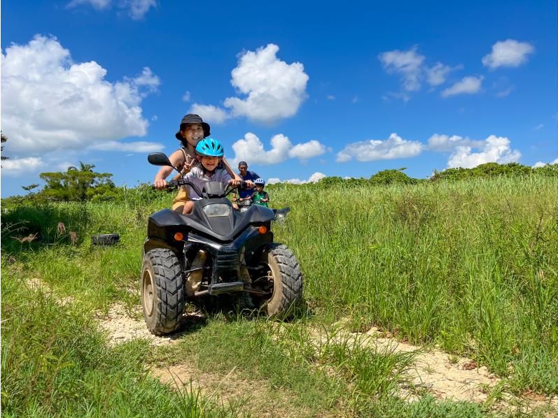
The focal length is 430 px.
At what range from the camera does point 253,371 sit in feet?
9.10

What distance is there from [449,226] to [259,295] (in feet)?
7.55

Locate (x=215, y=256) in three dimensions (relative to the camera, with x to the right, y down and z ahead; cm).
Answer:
(-51, 39, 348)

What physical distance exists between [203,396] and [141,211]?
894 cm

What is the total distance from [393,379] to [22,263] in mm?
5444

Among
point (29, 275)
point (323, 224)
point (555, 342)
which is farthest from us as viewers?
point (323, 224)

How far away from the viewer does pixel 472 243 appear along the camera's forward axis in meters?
4.60

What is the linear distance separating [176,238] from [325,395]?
1.82 m

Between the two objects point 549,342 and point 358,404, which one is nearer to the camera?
point 358,404

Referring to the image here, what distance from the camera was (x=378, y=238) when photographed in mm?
5269

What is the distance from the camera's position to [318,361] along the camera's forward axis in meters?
2.97

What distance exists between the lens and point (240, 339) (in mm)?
3270

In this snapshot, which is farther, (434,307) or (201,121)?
(201,121)

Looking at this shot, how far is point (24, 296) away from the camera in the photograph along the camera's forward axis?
3.92m

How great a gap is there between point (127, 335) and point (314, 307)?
1.74 metres

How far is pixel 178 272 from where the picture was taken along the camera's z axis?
3504mm

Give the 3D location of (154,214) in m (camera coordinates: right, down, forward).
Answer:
(-1.11, 0.05, 3.81)

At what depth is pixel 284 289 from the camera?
3.61 meters

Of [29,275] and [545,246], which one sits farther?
[29,275]

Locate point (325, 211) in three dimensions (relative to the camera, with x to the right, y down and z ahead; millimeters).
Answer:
(812, 43, 7382)

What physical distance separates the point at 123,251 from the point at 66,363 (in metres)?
4.60

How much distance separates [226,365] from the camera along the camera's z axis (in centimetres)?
286

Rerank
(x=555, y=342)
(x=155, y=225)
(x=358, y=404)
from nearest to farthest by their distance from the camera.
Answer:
(x=358, y=404), (x=555, y=342), (x=155, y=225)
